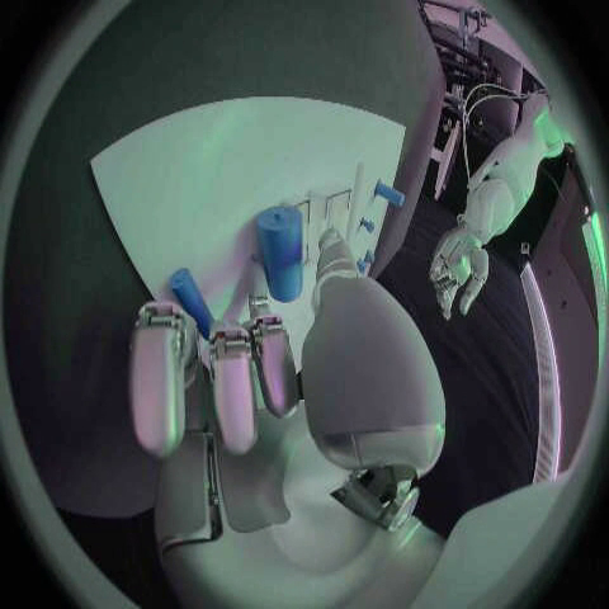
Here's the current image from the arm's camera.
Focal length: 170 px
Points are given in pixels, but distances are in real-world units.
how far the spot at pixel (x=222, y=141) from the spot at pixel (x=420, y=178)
approx. 61.7 cm

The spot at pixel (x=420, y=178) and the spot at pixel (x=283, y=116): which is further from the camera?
the spot at pixel (x=420, y=178)

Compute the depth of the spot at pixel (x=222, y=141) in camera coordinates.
approx. 7.8 cm

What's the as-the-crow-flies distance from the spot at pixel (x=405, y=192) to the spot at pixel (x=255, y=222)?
approx. 42.7 cm

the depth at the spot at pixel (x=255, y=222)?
approx. 12.4 cm

